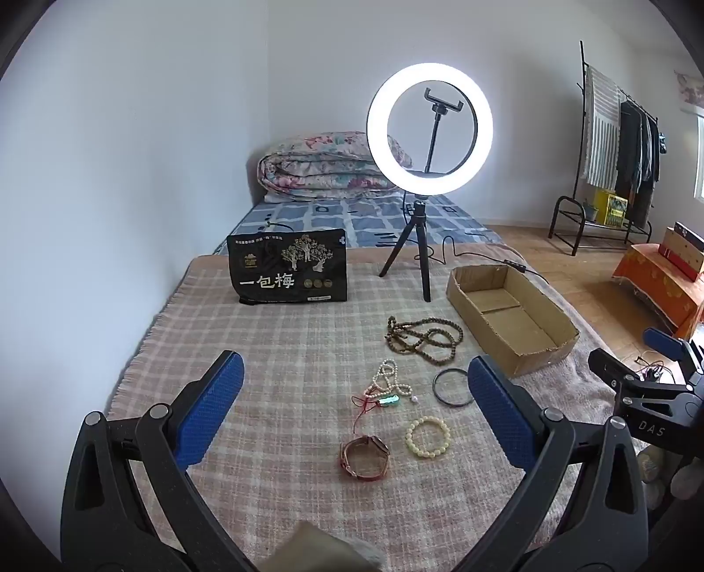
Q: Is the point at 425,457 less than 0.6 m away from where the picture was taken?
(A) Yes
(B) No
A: A
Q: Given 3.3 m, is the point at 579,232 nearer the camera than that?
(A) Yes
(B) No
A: A
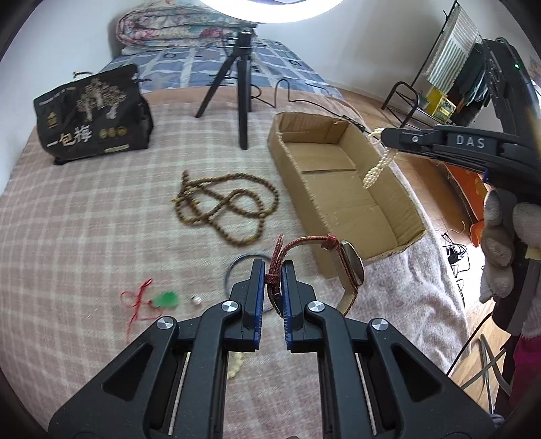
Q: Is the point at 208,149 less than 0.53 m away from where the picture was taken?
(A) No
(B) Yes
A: B
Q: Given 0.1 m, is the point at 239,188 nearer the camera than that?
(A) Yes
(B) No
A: B
